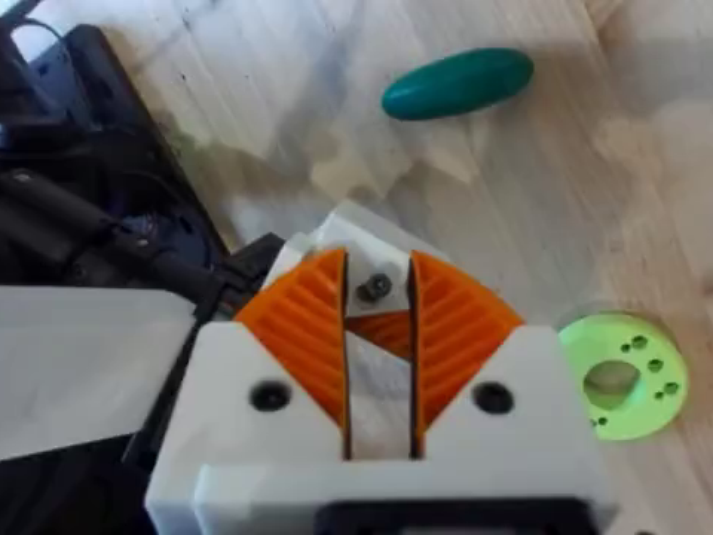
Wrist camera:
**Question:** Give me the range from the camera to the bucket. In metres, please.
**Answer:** No bucket in view, so I can't say.

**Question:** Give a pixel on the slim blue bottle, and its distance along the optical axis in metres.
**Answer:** I can't answer that: there isn't a slim blue bottle in the photo.

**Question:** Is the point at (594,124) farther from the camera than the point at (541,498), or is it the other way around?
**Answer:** The point at (594,124).

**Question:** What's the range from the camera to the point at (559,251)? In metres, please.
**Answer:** 0.349m.

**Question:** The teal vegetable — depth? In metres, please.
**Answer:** 0.304m.

